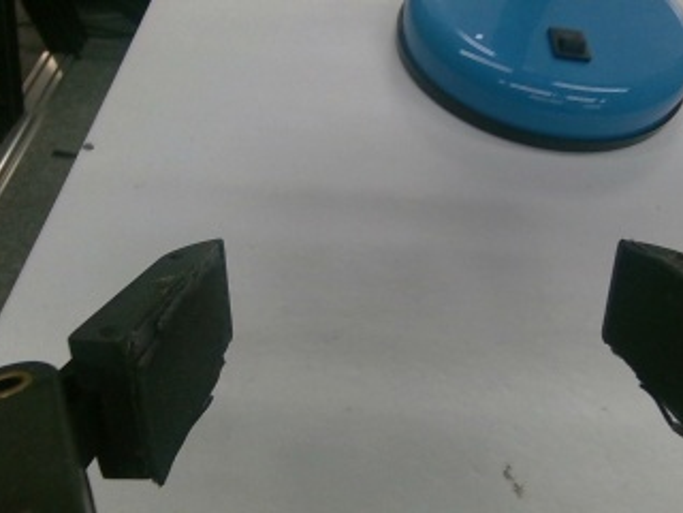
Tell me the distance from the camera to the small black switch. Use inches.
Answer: Estimated at 7.5 inches.
